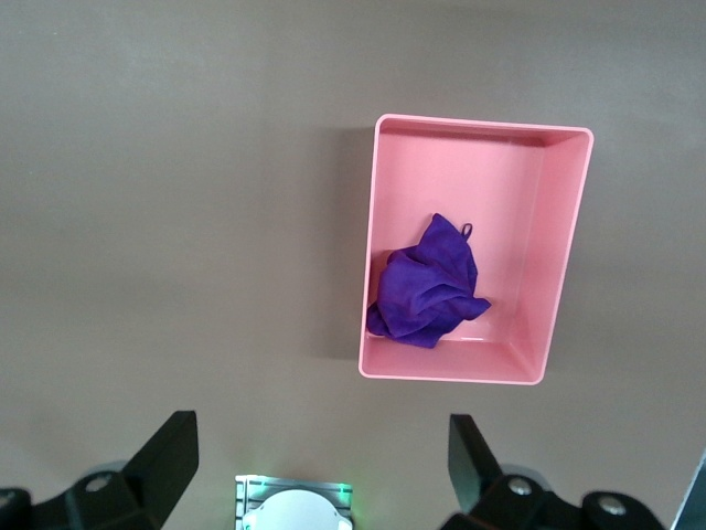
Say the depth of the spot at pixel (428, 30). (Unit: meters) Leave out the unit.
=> 0.524
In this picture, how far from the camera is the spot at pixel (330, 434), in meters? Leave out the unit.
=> 0.692
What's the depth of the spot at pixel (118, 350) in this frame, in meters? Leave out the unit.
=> 0.645
